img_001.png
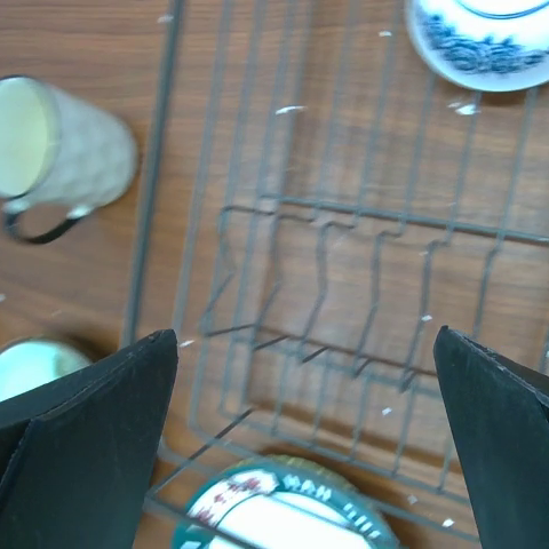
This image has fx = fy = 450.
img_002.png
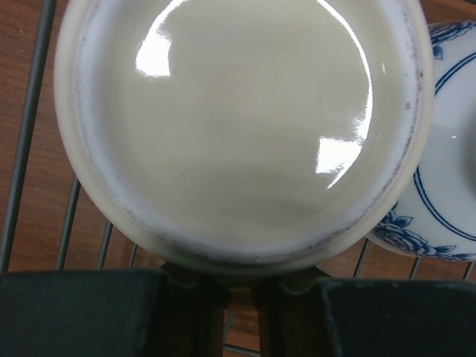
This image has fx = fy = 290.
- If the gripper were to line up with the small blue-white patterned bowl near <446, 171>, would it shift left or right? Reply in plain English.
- It's right for the small blue-white patterned bowl near <446, 171>.
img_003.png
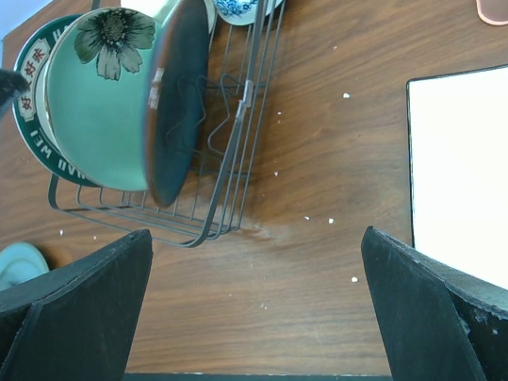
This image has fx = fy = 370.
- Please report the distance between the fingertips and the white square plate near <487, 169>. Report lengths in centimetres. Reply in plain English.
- Around 24.4 cm, I'd say.
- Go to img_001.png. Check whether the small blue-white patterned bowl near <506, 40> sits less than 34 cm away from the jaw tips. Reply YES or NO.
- YES
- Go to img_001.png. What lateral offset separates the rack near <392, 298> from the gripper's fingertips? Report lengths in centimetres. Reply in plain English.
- My estimate is 6.0 cm to the right.
